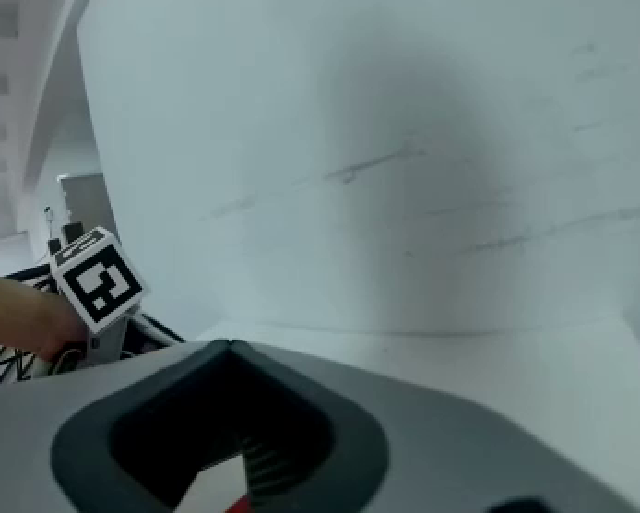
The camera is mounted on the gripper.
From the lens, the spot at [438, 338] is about 18 inches away.
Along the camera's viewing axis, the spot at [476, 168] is 14 inches out.
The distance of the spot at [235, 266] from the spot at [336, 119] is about 16 inches.
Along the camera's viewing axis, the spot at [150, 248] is 32 inches out.
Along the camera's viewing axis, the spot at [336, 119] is 17 inches out.
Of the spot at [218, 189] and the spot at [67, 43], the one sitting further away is the spot at [67, 43].
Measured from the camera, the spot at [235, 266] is 25 inches away.
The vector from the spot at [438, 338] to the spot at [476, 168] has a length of 10 inches.
